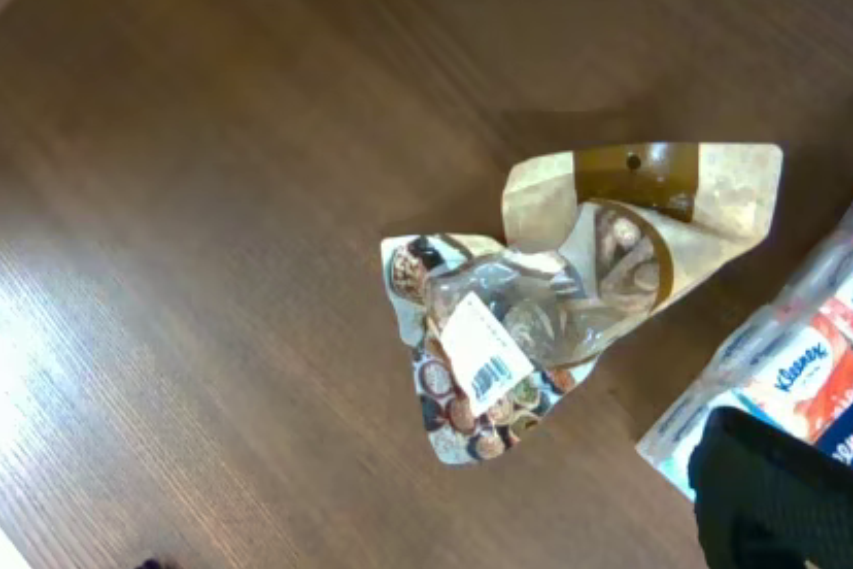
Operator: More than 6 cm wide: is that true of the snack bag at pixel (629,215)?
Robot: Yes.
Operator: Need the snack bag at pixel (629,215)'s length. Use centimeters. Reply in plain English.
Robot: The object referred to as the snack bag at pixel (629,215) is roughly 20.6 cm long.
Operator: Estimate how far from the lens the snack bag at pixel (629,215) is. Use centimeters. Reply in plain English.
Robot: The snack bag at pixel (629,215) lies at roughly 35.1 cm from the camera.
